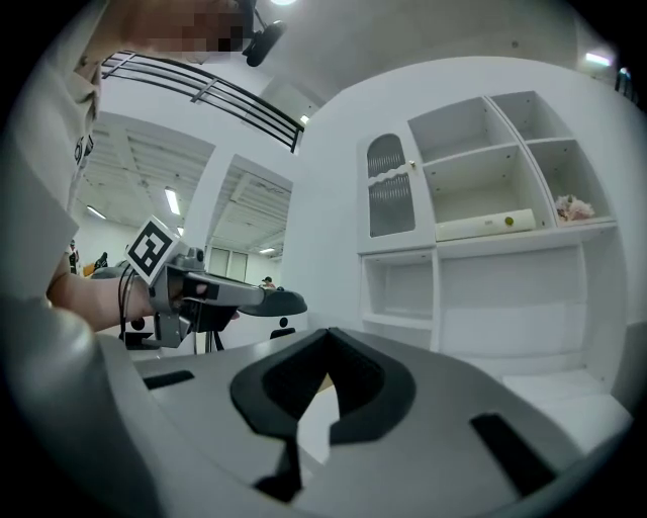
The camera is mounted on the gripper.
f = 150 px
- the surface at [308, 152] observed depth: 169cm
- the surface at [256, 217] range from camera: 323cm
- measured depth of the surface at [301, 196]: 157cm
